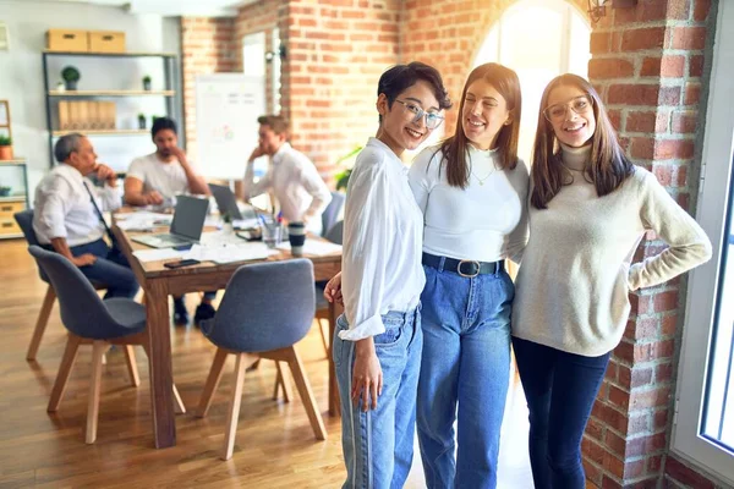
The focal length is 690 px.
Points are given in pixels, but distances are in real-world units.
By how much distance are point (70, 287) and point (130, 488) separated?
0.91m

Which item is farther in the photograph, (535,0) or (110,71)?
(110,71)

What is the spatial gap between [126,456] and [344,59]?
3469mm

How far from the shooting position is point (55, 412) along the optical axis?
3332mm

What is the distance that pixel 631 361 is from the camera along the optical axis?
2414 millimetres

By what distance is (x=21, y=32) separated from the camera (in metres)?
7.41

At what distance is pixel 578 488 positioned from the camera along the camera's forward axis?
2092 mm

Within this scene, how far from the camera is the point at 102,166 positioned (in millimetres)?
4375

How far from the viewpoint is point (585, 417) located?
2.01 metres

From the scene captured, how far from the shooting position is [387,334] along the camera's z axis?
1.74m

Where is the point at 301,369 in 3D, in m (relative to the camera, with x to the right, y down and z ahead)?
(-0.29, 0.56, 3.08)

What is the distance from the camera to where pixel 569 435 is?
2.02 m

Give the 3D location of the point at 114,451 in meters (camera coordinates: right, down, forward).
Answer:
(-1.09, 0.90, 2.96)

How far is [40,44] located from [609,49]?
691 cm

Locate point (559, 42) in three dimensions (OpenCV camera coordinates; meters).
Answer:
(1.12, -1.17, 3.98)

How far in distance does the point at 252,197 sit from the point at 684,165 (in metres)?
2.93

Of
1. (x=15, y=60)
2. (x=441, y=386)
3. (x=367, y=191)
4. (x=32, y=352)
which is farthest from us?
(x=15, y=60)

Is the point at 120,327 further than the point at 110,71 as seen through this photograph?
No

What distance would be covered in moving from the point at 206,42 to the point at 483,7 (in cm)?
442

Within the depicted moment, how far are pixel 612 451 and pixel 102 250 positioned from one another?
310 centimetres

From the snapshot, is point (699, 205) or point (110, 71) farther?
point (110, 71)

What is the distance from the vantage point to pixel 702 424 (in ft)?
7.89

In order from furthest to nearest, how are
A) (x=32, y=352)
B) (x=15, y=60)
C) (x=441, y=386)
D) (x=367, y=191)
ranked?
(x=15, y=60)
(x=32, y=352)
(x=441, y=386)
(x=367, y=191)
